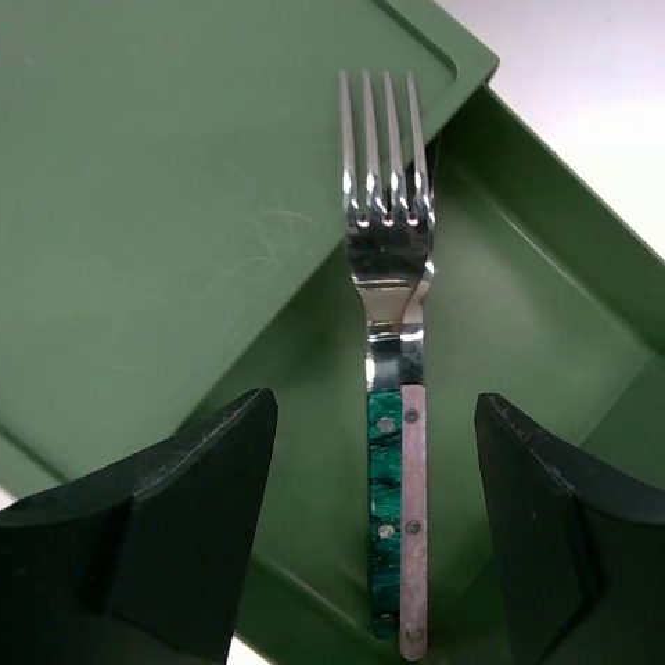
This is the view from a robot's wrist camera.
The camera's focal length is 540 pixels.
**Question:** What's the along-axis gap between the gripper tips and the silver fork at (389, 241)?
Options: 20 mm | 11 mm | 66 mm | 36 mm
**Answer:** 36 mm

**Question:** Where does the silver fork at (389, 241) sit laterally compared with the fingertips?
**Answer:** 4 mm right.

